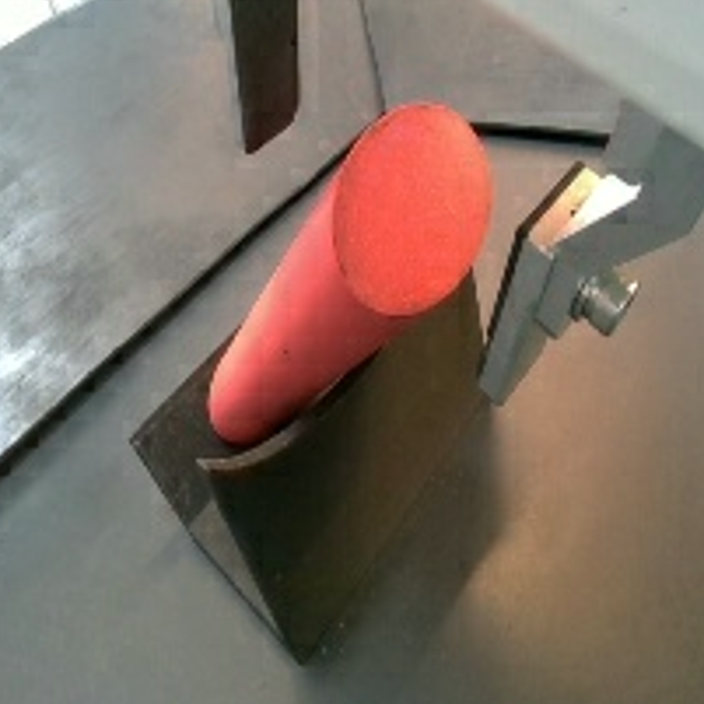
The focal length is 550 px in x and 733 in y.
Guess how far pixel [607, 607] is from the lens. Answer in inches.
Close to 6.8 in.

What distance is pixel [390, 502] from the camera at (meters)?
Depth: 0.209 m.

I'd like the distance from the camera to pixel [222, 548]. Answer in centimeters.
Approximately 22.7 cm.

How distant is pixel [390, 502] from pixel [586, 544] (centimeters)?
Roughly 6.9 cm.

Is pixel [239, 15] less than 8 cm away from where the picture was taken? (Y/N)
N

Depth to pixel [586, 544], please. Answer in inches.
Around 7.4 in.

